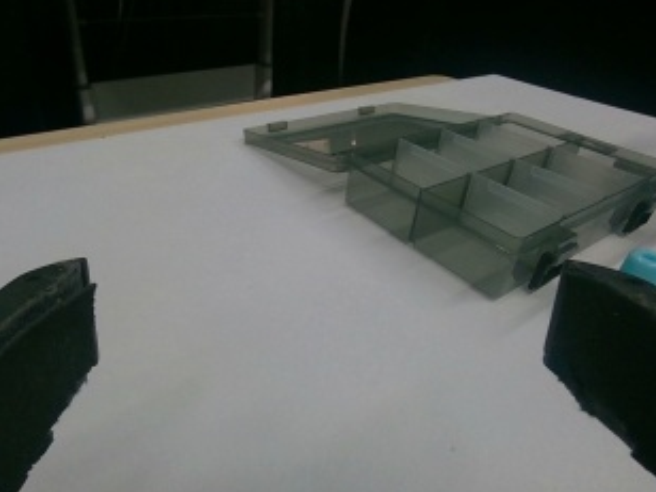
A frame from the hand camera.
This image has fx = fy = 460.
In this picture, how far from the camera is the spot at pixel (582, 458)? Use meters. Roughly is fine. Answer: It's 0.19 meters away.
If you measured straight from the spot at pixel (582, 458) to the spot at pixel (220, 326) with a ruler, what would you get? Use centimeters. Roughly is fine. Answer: Somewhere around 16 centimeters.
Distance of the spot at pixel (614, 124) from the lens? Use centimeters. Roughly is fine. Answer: Somewhere near 56 centimeters.
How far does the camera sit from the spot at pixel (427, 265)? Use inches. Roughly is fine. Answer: Maybe 11 inches.
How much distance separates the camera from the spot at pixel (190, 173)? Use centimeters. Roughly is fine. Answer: About 36 centimeters from the camera.
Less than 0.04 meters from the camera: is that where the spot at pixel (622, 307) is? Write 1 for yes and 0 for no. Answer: 0
